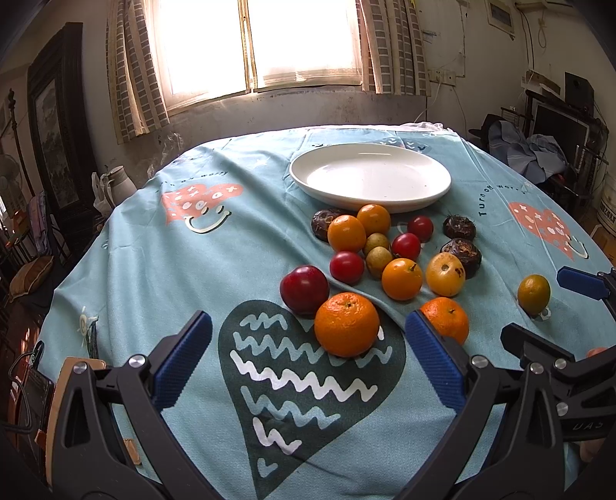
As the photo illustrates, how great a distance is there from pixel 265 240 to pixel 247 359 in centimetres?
14.2

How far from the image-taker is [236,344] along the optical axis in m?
0.170

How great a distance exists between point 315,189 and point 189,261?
17.2cm

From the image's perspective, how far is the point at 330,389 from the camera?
13.6 cm

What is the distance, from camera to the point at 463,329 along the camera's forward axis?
0.130m

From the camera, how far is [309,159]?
1.331 feet

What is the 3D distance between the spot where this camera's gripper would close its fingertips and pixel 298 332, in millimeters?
59

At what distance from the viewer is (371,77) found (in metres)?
0.850

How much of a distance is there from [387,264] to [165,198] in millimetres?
363

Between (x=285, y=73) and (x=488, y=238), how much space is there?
111.9 centimetres

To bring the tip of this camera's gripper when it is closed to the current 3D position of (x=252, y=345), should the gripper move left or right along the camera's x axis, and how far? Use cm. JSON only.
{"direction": "left", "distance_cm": 4.3}

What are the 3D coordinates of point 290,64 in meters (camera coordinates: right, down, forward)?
(-0.084, -0.866, 0.898)

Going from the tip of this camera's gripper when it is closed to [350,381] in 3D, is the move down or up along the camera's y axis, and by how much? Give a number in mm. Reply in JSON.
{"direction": "down", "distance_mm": 59}

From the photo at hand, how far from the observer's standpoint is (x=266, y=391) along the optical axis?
137mm

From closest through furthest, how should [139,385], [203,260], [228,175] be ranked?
[139,385] < [203,260] < [228,175]

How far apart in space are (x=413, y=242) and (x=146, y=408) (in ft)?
0.763

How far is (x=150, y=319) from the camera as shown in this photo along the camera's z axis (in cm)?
18.3

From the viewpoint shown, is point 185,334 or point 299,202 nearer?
point 185,334

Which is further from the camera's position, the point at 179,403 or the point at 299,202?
the point at 299,202

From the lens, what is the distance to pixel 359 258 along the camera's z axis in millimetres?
209

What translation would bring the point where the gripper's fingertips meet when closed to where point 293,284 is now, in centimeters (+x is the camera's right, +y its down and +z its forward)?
(-1.1, -0.3, 4.9)

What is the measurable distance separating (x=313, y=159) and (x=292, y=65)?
2.838 ft

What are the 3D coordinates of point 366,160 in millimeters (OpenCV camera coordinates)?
(111, -159, 424)

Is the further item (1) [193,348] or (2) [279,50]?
(2) [279,50]

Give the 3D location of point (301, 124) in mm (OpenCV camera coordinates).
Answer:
(-33, -597, 1084)

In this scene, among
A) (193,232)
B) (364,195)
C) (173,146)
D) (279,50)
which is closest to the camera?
(193,232)

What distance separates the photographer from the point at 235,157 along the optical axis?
1.646ft
